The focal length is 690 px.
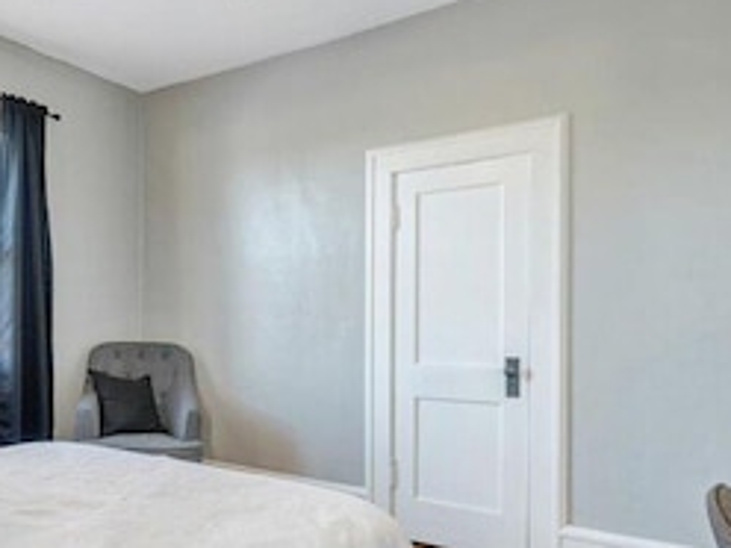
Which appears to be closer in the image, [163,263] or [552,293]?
[552,293]

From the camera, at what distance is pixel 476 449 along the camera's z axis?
3565 millimetres

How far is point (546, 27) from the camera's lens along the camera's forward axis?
3.57m

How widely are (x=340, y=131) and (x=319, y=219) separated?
0.49 metres

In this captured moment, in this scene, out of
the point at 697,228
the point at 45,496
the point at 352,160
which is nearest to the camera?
the point at 45,496

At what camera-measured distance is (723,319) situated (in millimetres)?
3225

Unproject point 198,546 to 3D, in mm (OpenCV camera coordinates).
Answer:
(-411, 663, 1574)

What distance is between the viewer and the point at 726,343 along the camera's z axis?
3.21 m

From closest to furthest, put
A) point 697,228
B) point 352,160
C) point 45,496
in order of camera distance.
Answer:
point 45,496
point 697,228
point 352,160

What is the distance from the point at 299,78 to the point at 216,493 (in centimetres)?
277

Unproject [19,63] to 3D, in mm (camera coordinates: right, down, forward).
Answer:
(-1983, -1216, 3623)

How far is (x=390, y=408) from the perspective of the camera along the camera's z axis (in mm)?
3763

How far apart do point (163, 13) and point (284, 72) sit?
89 centimetres

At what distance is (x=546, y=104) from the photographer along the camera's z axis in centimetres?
355

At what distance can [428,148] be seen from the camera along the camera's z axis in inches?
148

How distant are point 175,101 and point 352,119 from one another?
129cm

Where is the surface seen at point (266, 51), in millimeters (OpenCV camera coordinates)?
(-638, -1293, 4114)

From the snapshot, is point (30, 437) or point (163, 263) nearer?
point (30, 437)

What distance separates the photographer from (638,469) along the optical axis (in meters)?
3.27

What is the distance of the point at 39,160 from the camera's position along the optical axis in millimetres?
3618

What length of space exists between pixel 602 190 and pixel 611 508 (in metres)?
1.38

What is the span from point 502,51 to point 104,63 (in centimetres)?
222
